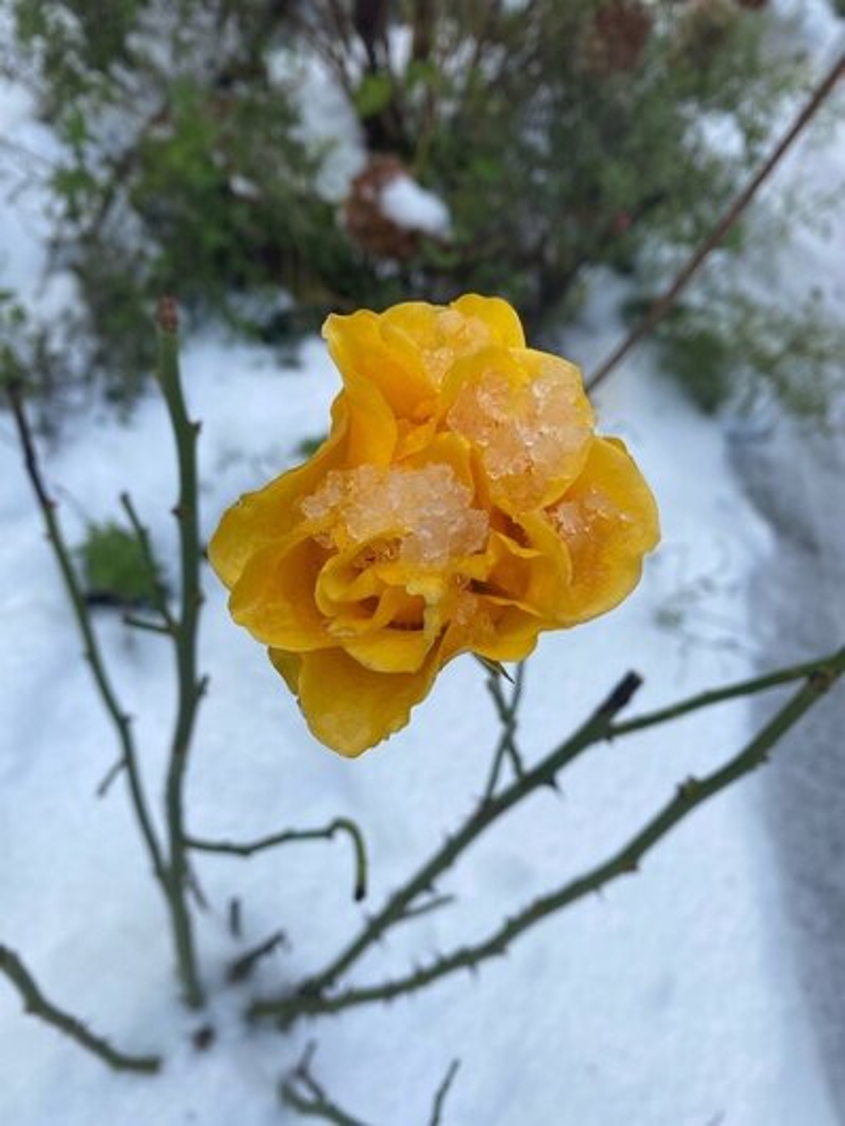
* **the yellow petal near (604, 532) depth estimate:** 27.3 cm
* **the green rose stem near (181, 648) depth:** 41.6 cm
